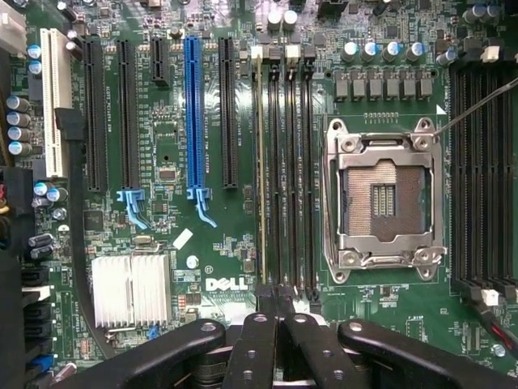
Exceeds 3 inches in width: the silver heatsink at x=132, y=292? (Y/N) N
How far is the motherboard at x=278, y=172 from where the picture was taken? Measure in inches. 7.8 inches
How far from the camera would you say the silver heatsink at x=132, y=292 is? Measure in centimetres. 19.3 centimetres
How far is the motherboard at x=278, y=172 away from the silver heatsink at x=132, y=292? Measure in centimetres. 11.5 centimetres
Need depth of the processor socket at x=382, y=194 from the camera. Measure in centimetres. 19.9 centimetres
